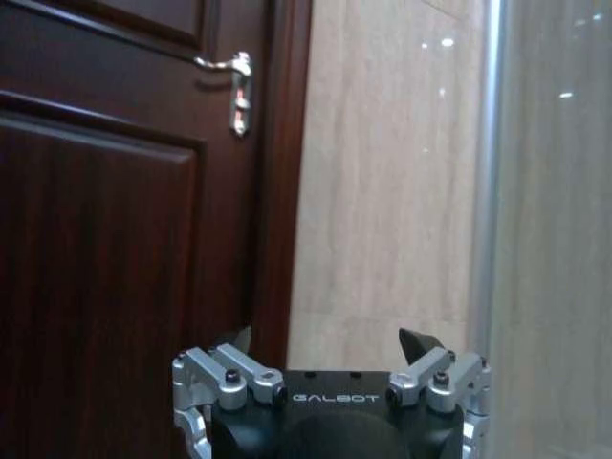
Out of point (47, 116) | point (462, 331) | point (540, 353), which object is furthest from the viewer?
point (540, 353)

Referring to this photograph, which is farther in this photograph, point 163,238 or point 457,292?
point 457,292

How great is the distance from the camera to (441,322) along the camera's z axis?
2.546 feet

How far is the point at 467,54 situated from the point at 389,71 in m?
0.264

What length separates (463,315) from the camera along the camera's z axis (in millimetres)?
802

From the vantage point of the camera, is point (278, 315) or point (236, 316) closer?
point (278, 315)

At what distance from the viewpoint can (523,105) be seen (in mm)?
870

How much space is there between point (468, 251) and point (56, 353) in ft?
3.083

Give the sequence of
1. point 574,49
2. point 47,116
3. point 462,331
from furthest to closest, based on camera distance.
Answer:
1. point 574,49
2. point 462,331
3. point 47,116

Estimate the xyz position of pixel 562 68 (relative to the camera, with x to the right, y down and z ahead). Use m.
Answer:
(0.759, -0.376, 0.928)

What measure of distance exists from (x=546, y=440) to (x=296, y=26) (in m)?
1.060

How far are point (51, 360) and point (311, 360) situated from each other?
0.500m

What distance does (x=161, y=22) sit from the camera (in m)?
0.662

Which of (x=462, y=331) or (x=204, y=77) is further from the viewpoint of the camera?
(x=462, y=331)

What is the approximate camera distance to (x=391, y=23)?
0.754 metres

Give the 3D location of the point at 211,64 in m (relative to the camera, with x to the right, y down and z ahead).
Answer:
(-0.225, -0.288, 0.698)

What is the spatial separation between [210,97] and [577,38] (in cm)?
110.0

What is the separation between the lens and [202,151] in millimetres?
686

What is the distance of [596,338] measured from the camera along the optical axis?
0.947 metres

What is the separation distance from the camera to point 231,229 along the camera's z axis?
706 mm

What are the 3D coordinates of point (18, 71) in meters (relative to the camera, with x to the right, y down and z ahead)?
(-0.545, -0.228, 0.572)

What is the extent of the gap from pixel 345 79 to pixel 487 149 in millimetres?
422

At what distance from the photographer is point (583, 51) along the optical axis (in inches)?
37.86
